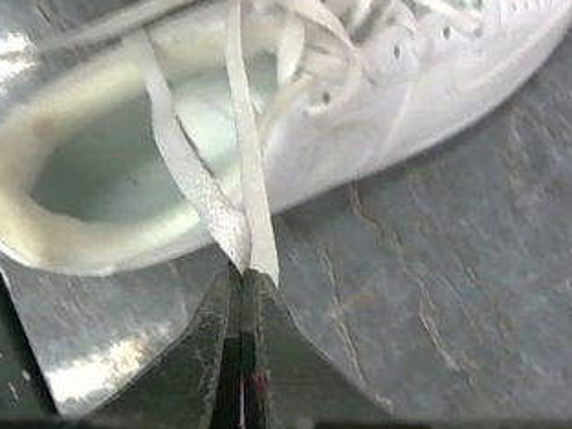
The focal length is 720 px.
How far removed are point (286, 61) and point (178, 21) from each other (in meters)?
0.039

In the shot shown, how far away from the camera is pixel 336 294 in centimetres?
34.4

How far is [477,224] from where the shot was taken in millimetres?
351

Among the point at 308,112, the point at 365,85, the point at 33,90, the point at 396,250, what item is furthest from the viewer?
the point at 396,250

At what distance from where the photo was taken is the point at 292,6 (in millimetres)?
228

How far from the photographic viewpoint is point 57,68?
1.068ft

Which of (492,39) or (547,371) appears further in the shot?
(547,371)

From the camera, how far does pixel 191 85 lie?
0.247m

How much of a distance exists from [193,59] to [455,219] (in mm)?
169

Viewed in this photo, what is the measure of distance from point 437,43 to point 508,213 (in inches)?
4.48

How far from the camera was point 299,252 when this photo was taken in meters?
0.342

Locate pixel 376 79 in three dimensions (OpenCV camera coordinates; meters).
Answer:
(0.033, -0.049, 0.261)

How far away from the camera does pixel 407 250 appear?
1.140 ft

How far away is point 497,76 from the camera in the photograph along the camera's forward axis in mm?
304

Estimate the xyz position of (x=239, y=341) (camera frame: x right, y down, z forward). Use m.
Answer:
(-0.007, 0.019, 0.107)

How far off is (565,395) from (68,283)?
24.5 centimetres

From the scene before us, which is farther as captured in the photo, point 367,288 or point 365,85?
point 367,288

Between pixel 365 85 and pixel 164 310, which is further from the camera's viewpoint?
pixel 164 310

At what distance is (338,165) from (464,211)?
9.9 centimetres

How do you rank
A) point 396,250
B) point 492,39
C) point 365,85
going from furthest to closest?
point 396,250 → point 492,39 → point 365,85

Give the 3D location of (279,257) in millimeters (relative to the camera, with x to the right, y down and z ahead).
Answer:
(-3, 20, 340)

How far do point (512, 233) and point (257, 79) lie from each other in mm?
176

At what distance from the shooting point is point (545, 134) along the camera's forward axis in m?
0.354
